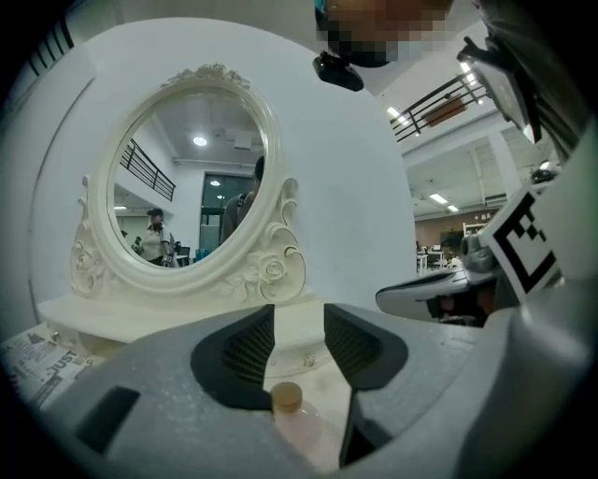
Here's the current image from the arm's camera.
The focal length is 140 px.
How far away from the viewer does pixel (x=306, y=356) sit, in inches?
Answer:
7.9 inches
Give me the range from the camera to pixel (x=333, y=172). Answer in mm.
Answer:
452 millimetres
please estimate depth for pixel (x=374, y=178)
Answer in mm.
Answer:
546 millimetres
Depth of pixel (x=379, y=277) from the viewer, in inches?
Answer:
20.2 inches
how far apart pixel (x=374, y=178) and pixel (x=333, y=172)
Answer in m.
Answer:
0.232 metres
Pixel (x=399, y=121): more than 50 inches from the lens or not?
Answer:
yep
